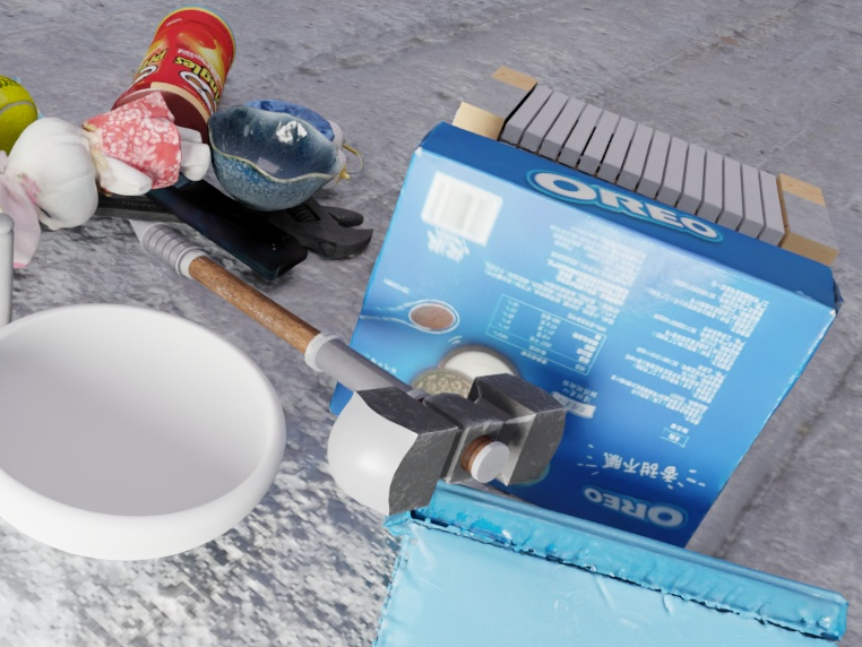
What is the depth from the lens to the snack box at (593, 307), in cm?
61.9
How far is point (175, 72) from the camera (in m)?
0.879
